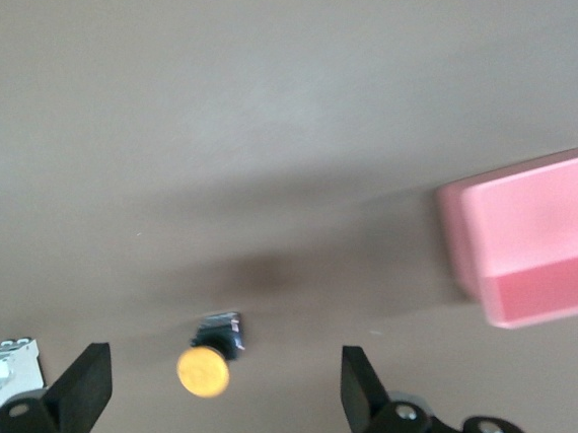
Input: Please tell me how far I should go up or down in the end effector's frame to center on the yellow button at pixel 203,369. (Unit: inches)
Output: down by 2.9 in
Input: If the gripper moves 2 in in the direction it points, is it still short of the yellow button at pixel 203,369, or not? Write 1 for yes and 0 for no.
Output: 1
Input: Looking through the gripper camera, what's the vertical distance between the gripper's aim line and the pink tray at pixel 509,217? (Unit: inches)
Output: up by 1.4 in
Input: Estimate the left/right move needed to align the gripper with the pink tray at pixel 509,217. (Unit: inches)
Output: right by 9.2 in
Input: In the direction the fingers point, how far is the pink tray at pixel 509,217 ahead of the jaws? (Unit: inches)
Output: 7.0 in
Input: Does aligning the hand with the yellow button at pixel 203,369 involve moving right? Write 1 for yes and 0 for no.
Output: 0
